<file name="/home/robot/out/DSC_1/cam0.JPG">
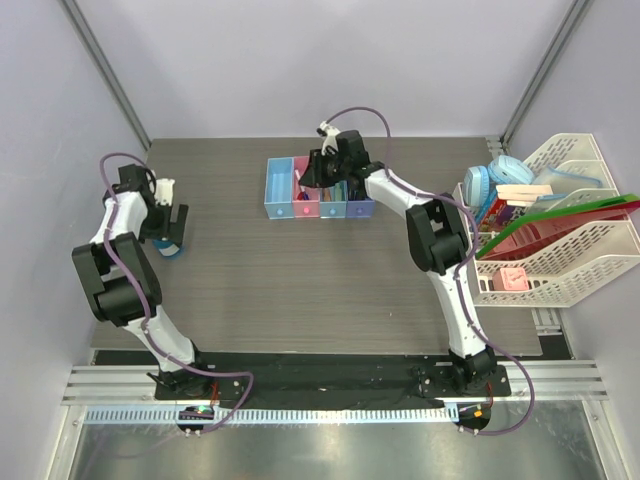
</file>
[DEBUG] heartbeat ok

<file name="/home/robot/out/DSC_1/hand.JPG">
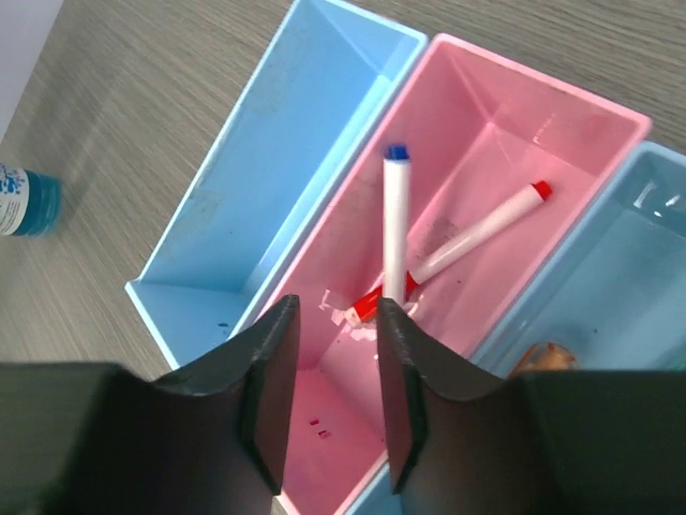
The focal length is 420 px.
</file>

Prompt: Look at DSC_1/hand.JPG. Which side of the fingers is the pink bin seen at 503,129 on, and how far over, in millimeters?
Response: Right: 76 mm.

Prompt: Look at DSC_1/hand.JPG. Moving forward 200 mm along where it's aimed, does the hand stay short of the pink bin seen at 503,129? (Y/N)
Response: N.

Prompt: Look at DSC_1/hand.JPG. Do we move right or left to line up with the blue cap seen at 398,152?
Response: Right.

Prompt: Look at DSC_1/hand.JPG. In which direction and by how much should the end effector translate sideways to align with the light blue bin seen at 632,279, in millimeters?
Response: Right: 117 mm.

